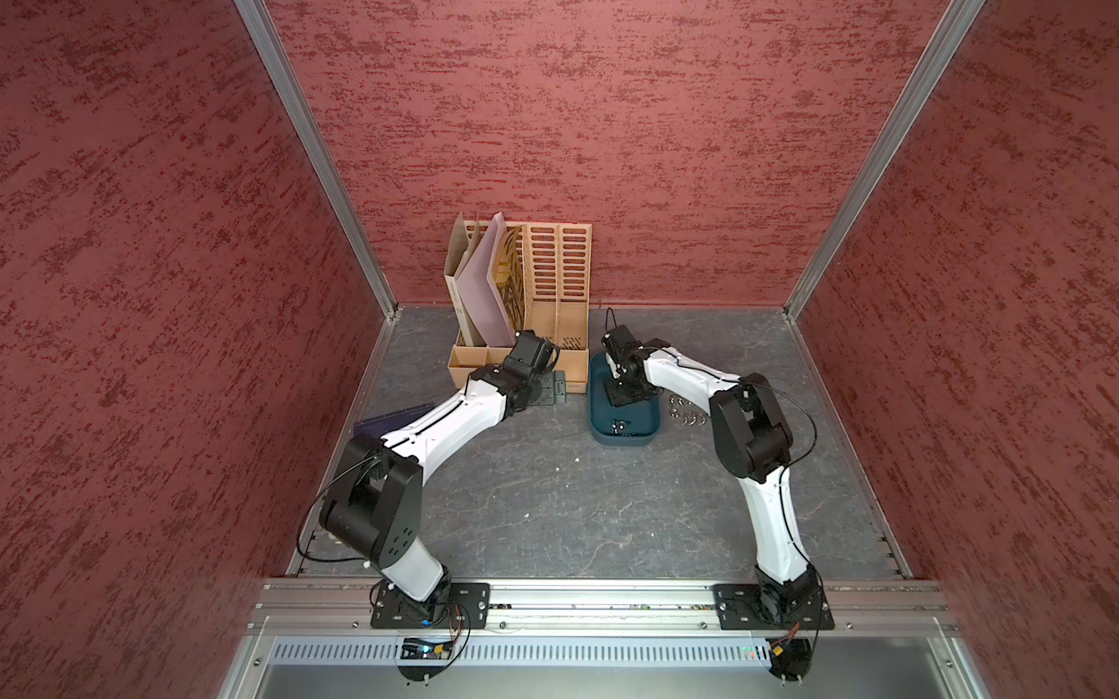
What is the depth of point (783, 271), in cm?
117.7
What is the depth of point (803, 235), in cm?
108.7
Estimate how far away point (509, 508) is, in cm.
87.2
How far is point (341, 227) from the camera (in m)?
1.02
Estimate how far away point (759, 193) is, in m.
0.99
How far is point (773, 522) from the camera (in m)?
0.62
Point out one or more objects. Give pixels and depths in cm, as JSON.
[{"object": "brown cardboard folder", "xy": [461, 242], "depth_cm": 98.5}, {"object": "pink paper folder", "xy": [489, 316], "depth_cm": 102.4}, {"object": "aluminium front rail", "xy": [516, 605], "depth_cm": 77.3}, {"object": "beige plastic file organizer", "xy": [541, 273], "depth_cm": 117.4}, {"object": "patterned gold black booklet", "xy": [509, 276], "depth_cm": 102.9}]
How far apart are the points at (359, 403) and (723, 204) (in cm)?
103.5
